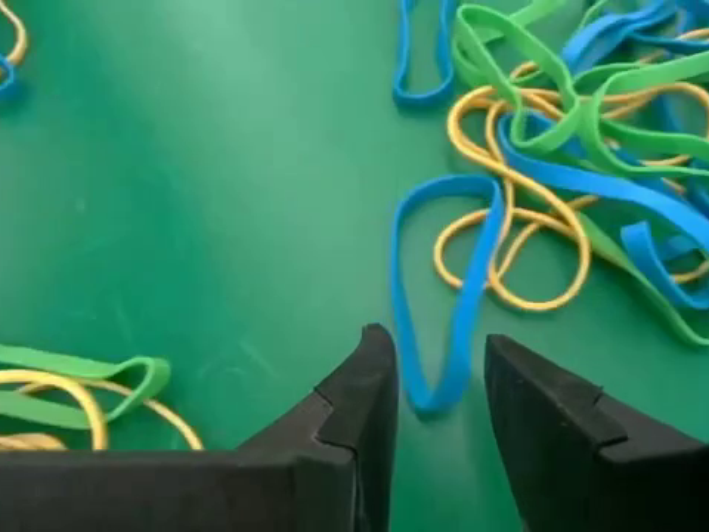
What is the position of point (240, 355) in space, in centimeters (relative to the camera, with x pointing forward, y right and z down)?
(14.1, -3.2, 2.6)

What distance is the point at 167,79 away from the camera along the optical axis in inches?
7.76

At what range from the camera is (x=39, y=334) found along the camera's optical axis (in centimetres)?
15.2

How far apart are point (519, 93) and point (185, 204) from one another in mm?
116

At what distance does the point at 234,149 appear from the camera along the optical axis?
176 millimetres

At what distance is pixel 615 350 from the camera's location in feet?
0.411

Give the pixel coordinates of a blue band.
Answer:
(435, 296)

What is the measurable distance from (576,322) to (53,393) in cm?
14.7

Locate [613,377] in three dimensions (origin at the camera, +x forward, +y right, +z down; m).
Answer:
(0.122, 0.069, 0.030)

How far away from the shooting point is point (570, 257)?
13.8cm

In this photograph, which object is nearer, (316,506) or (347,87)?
(316,506)

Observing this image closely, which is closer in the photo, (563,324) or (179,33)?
(563,324)

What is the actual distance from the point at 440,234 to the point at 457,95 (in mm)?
60

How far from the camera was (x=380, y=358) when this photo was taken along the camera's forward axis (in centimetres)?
8.9

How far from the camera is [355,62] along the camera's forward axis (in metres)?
0.189

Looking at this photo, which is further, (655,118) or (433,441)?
(655,118)

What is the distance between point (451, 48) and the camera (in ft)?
0.589

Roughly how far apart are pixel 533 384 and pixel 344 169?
0.109m
